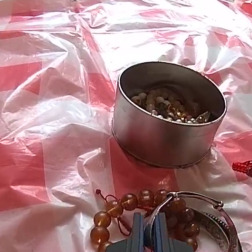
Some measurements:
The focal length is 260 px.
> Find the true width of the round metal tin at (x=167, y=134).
~8.9 cm
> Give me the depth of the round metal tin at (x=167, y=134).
~19.8 cm
